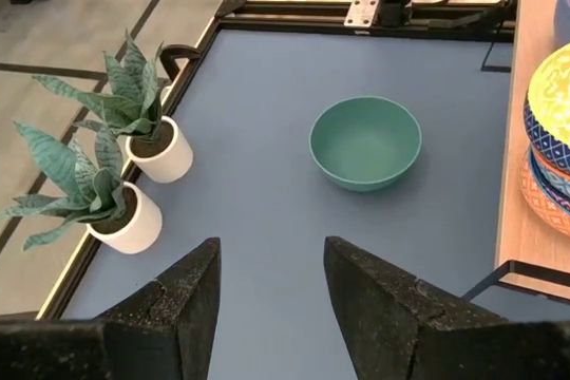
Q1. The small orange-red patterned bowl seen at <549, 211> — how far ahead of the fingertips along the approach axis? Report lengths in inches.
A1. The small orange-red patterned bowl seen at <549, 211> is 6.0 inches ahead.

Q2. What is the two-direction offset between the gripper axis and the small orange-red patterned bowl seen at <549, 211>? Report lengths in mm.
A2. In the tool frame, pointing the fingers straight at the small orange-red patterned bowl seen at <549, 211> calls for a shift of 234 millimetres to the right and 50 millimetres down.

